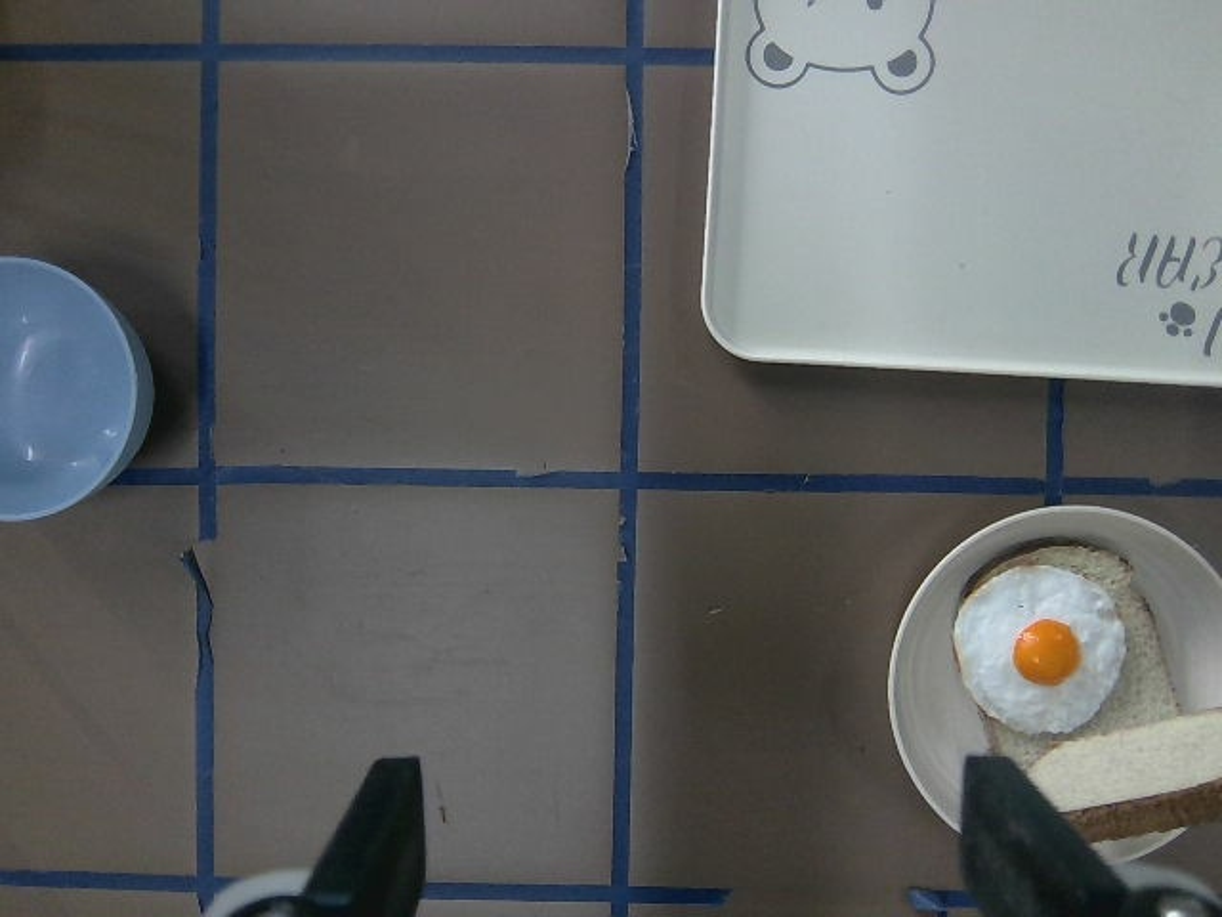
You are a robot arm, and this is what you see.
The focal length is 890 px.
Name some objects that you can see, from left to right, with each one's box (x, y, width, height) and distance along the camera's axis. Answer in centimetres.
blue bowl: [0, 256, 153, 266]; 50.0 cm
white tray: [703, 0, 519, 386]; 49.6 cm
white bowl: [888, 506, 334, 356]; 49.4 cm
fried egg: [953, 565, 172, 169]; 47.1 cm
bread slice: [970, 543, 210, 227]; 48.4 cm
bread slice: [1027, 709, 195, 133]; 41.2 cm

